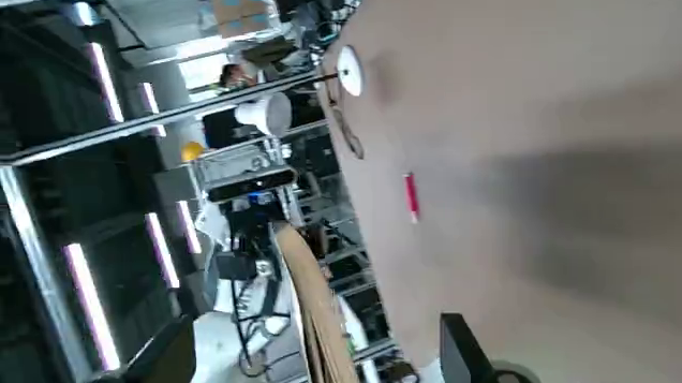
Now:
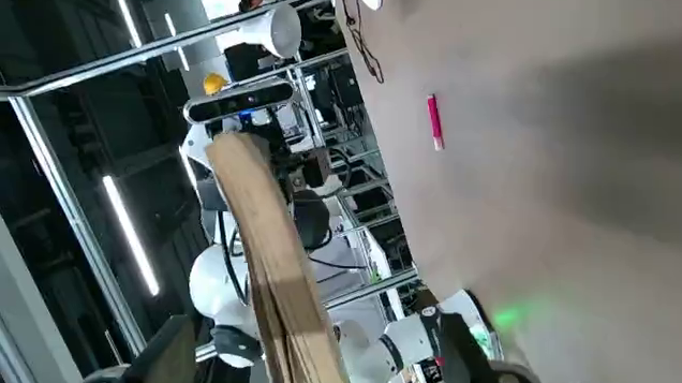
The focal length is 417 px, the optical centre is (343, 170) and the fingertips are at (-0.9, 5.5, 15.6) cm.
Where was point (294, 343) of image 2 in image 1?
[332, 378]
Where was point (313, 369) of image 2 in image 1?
out of view
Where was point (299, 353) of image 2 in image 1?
out of view
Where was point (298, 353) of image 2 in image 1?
out of view
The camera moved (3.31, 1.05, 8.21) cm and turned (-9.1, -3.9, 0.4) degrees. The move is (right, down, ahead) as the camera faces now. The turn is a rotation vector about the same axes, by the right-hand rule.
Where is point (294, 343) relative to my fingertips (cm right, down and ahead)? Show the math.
Match in image 1: (332, 378)
Lens distortion: small
With the camera's turn undone = (332, 378) rotated by (9.1, 3.9, -0.4) degrees = (361, 301)
Disparity in x = 361 − 294 = 67 px
Pixels from centre = 361 − 343 = 18 px
Depth = (focal length × move right − pixels from centre × move ahead) / disparity = (417 × 3.31 − 18 × 8.21) / 67 = (1380.27 − 147.78) / 67 = 1232.49 / 67 = 18.4 cm
Right of the camera = (x − centre x) × depth / focal length = (294 − 343) × 18.4 / 417 = -2.2 cm
Down from the camera = (y − centre y) × depth / focal length = (343 − 170) × 18.4 / 417 = 7.6 cm
Offset = (right, down, depth) − fingertips = (-2.2, 7.6, 18.4) − (-0.9, 5.5, 15.6) = (-1.3, 2.1, 2.8) cm
Would the fingertips close on that exact spot? no
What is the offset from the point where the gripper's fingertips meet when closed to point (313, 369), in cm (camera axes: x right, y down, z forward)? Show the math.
Match in image 1: out of view, so can't triangulate
Depth ≈ 17.6 cm
Right of the camera = (x − centre x) × depth / focal length = (313 − 343) × 17.6 / 417 = -1.3 cm
Down from the camera = (y − centre y) × depth / focal length = (369 − 170) × 17.6 / 417 = 8.4 cm
Offset = (right, down, depth) − fingertips = (-1.3, 8.4, 17.6) − (-0.9, 5.5, 15.6) = (-0.4, 2.9, 2.0) cm
Would the fingertips close on that exact spot? no
